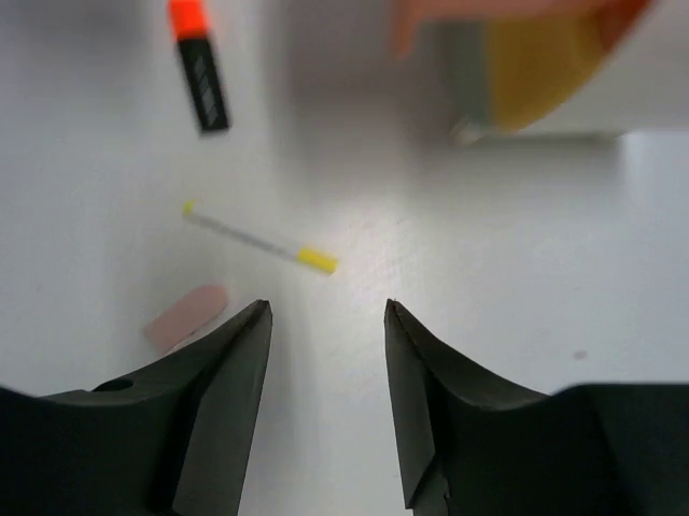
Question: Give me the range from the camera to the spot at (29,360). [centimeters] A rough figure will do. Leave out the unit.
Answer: 30

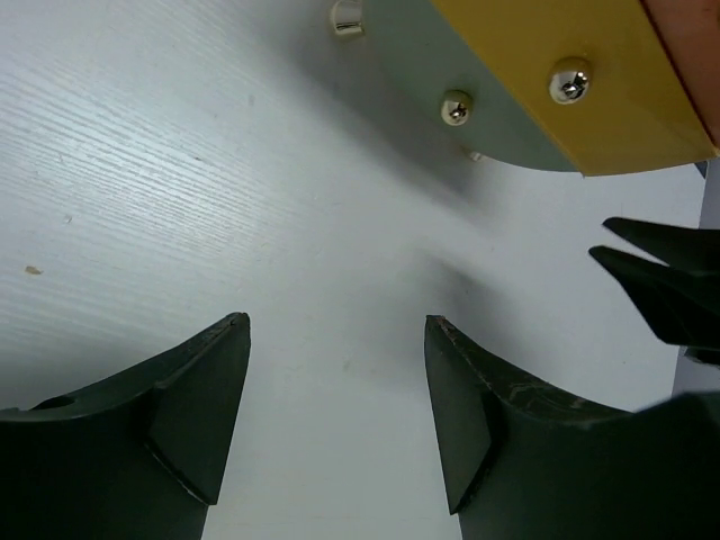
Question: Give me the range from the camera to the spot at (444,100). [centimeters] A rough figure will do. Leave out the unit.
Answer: 29

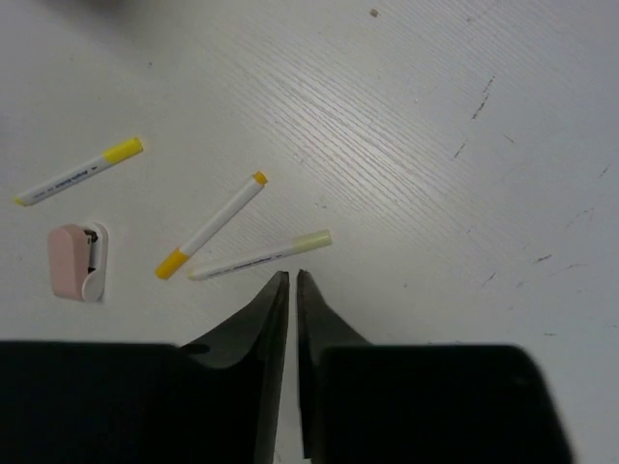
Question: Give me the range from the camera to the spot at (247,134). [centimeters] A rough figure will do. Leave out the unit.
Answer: 31

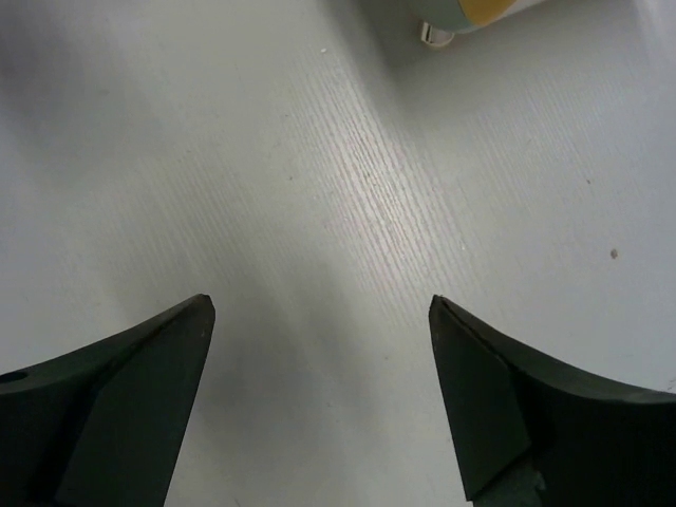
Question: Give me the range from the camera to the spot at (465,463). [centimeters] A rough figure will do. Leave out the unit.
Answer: 11

